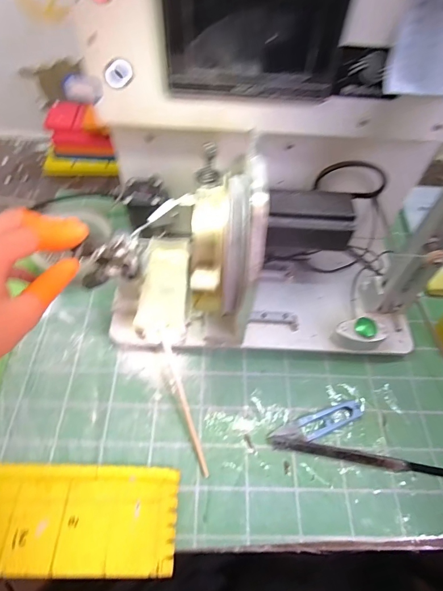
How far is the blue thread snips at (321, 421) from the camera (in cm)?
38.1
